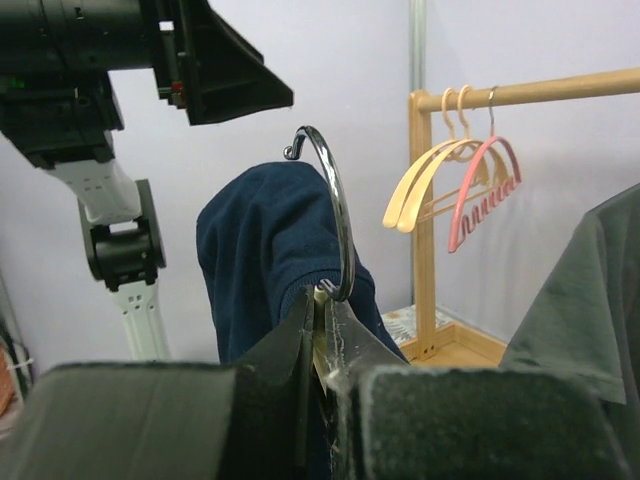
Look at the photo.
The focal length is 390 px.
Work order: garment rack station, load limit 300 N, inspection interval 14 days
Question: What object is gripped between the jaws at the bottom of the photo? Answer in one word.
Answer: Hanger

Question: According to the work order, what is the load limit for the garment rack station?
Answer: 300 N

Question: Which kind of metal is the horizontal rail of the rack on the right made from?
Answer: It's wood, not metal

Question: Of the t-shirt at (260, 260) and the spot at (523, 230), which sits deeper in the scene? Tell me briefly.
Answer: The spot at (523, 230), by depth.

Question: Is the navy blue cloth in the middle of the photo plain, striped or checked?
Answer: Plain navy, no pattern

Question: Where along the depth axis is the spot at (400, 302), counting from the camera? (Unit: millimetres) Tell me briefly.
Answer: Maybe 1214 millimeters.

